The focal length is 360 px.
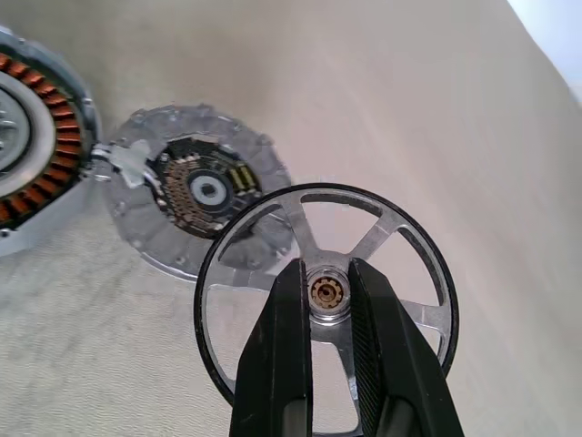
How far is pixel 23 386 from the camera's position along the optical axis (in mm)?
122

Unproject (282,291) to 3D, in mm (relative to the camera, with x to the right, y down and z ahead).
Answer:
(-1, 17, 84)

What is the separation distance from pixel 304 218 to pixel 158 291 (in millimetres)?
79

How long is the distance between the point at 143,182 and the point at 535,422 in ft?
0.932

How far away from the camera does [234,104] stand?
21.3 cm

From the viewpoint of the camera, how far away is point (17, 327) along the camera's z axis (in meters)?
0.127

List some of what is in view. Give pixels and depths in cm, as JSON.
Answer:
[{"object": "rotor", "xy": [327, 291], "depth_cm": 9.7}]

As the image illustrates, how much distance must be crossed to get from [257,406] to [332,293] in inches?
1.65

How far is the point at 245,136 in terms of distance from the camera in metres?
0.166

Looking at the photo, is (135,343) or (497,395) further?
(497,395)

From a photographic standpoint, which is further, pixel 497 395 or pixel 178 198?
pixel 497 395

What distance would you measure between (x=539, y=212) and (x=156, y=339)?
0.368 meters

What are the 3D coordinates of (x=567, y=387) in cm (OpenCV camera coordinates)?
(21.4, 12.8, 26.9)

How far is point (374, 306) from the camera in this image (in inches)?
3.13

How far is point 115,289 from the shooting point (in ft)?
0.472

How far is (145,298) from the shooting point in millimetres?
148

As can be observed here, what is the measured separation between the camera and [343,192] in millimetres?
111

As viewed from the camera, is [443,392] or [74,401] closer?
[443,392]
